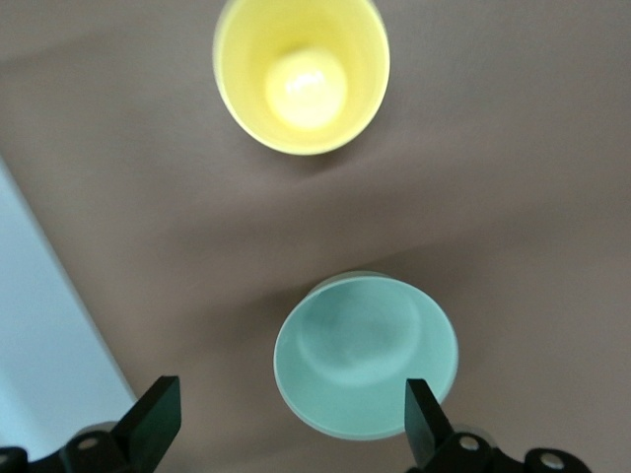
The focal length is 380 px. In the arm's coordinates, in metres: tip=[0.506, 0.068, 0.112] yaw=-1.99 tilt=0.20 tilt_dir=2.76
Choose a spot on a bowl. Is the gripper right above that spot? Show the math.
Bowl: at (365, 355)
Spot straight below the gripper: (303, 278)
Offset right in the picture ~ 0.047 m
Offset up in the picture ~ -0.066 m
Picture right, in the arm's axes = (cos(yaw), sin(yaw)) = (cos(-1.99), sin(-1.99)) = (-0.407, -0.913)
Picture up, in the arm's axes = (-sin(yaw), cos(yaw)) = (0.913, -0.407)
Move = offset right * picture right + offset up * picture up = 0.047 * (-0.407, -0.913) + (-0.066) * (0.913, -0.407) = (-0.079, -0.016) m
New position = tip + move = (0.506, 0.068) + (-0.079, -0.016) = (0.427, 0.052) m
Length of the move = sqrt((-0.079)**2 + (-0.016)**2) = 0.081 m
Lined up (within 0.02 m)? 0.081 >= 0.02, so no
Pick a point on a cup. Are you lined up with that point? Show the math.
Cup: at (301, 74)
Spot straight below the gripper: (303, 278)
Offset right in the picture ~ 0.004 m
Offset up in the picture ~ 0.140 m
Picture right, in the arm's axes = (cos(yaw), sin(yaw)) = (cos(-1.99), sin(-1.99)) = (-0.407, -0.913)
Picture up, in the arm's axes = (-sin(yaw), cos(yaw)) = (0.913, -0.407)
Move = offset right * picture right + offset up * picture up = 0.004 * (-0.407, -0.913) + 0.140 * (0.913, -0.407) = (0.126, -0.061) m
New position = tip + move = (0.506, 0.068) + (0.126, -0.061) = (0.632, 0.007) m
Length of the move = sqrt(0.126**2 + (-0.061)**2) = 0.140 m
Lined up (within 0.02 m)? 0.140 >= 0.02, so no
